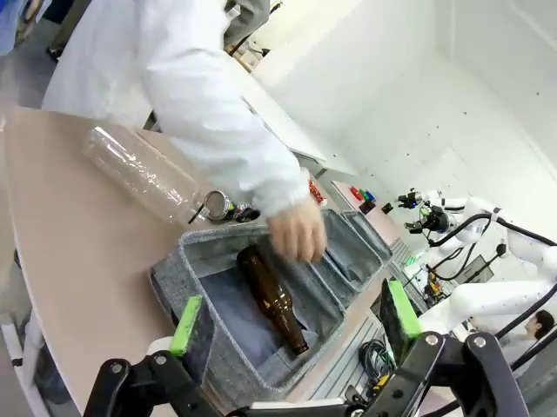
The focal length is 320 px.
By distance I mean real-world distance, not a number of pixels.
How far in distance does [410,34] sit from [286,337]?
10.705 feet

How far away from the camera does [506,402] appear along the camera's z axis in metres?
0.06

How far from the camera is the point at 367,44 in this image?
2443mm

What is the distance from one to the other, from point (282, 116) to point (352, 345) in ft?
4.59

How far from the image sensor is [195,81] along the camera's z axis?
0.40 m

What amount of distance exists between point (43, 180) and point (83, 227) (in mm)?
93

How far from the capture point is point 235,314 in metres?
0.46

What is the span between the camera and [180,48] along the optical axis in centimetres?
39.3

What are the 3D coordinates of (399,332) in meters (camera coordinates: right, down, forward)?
(0.046, 0.046, 0.109)

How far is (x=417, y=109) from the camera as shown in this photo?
11.462 ft

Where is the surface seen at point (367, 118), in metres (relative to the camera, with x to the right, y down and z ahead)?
(1.134, -1.211, 3.799)

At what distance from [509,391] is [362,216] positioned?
1.17 m

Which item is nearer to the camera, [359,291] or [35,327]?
[35,327]

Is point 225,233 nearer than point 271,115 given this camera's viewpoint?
Yes

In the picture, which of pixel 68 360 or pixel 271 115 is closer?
pixel 68 360

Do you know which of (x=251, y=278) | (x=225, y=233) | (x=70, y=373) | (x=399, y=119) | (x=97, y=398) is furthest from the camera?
(x=399, y=119)

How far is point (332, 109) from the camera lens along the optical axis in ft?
10.31

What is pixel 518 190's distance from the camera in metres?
2.96

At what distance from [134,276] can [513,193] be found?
3.96 m

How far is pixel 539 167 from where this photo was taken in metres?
2.79

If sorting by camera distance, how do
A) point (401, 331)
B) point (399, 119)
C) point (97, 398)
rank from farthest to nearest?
point (399, 119) > point (401, 331) > point (97, 398)

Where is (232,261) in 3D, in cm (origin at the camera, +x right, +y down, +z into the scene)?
(-8.0, 8.3, 53.9)

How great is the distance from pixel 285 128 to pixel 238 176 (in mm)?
1346
